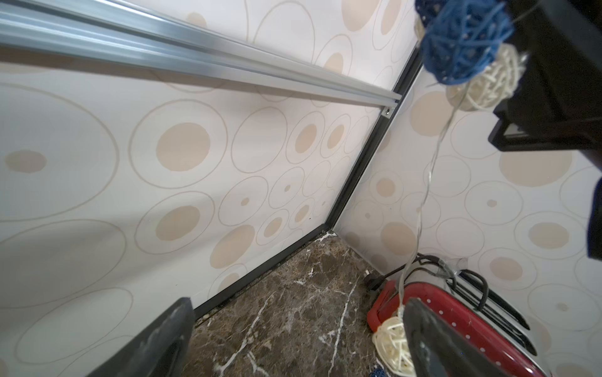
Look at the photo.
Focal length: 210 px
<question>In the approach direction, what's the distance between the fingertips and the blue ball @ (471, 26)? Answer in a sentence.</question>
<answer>To be level with the blue ball @ (471, 26), the gripper must still advance 3.0 centimetres.</answer>
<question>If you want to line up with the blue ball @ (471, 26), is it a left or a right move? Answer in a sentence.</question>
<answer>With respect to the fingers, the blue ball @ (471, 26) is located on the right.</answer>
